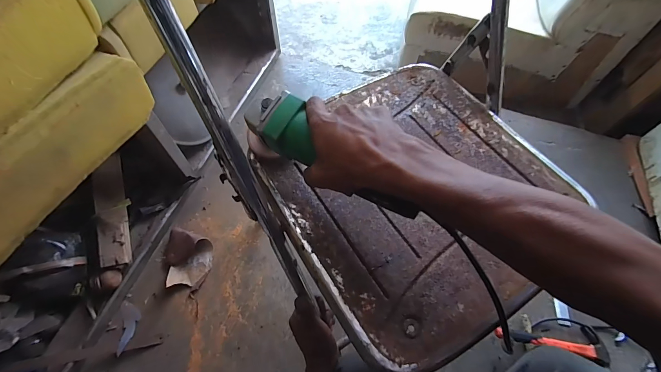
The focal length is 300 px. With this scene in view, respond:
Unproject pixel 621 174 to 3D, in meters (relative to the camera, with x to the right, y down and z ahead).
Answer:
(0.890, -0.037, 0.933)

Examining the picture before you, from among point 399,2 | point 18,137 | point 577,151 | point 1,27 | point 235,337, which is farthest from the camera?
point 399,2

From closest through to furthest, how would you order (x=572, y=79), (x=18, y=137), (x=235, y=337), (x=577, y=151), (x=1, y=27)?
(x=1, y=27), (x=18, y=137), (x=235, y=337), (x=577, y=151), (x=572, y=79)

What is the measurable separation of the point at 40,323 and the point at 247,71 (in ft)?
2.836

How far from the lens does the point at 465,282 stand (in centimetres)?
35.1

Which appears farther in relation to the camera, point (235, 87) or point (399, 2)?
point (399, 2)

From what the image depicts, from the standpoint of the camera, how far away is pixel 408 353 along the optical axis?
1.029 feet

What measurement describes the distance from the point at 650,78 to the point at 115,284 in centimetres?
163.5

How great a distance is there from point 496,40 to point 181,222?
0.803 m

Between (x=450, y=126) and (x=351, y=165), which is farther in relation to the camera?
(x=450, y=126)

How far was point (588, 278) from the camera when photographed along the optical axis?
0.723 feet

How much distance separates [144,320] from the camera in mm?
693

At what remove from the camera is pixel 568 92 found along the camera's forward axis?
117.7 centimetres

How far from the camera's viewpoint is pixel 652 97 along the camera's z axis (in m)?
0.972

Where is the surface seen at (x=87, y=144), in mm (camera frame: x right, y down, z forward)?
(-371, -63, 465)

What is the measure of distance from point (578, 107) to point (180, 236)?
1502mm

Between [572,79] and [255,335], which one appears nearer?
[255,335]

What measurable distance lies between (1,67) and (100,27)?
140 millimetres

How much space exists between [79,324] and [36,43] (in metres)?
0.589

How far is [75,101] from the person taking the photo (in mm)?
431

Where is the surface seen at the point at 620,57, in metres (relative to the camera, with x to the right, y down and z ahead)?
(0.975, -0.430, 1.024)

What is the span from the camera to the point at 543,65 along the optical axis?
1.121 meters

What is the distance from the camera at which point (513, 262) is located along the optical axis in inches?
9.99
